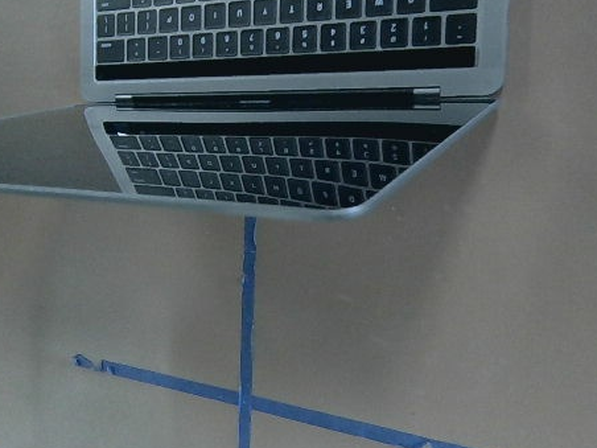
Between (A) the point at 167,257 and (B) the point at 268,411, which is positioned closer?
(B) the point at 268,411

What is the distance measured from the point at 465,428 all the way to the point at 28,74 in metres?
0.416

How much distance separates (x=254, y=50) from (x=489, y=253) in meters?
0.190

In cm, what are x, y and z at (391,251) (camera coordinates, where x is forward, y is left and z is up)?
(36.3, -5.6, -1.7)

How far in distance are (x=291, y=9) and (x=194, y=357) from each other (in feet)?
0.807

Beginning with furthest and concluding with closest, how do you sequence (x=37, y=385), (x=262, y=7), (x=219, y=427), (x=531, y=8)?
1. (x=37, y=385)
2. (x=219, y=427)
3. (x=262, y=7)
4. (x=531, y=8)

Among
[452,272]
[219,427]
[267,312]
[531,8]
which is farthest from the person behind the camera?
[219,427]

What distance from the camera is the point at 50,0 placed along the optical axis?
1.555 ft

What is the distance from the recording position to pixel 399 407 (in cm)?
37.1

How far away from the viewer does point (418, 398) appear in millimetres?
365

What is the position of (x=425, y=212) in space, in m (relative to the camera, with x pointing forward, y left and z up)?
(0.352, -0.074, 0.007)

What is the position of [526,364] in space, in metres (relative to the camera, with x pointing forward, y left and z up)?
(0.334, -0.125, -0.077)

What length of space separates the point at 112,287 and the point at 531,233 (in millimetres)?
306

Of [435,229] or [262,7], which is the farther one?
[262,7]

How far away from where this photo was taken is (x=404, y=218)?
35.8cm

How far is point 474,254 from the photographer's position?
0.341 meters

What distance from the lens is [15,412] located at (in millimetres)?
535

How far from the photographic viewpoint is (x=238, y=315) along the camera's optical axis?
41.9cm

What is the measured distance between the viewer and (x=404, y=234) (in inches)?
14.11

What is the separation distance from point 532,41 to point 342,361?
0.714 ft

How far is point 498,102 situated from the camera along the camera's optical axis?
0.321 m

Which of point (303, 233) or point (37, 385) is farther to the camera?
point (37, 385)

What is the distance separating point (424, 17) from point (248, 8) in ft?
0.380
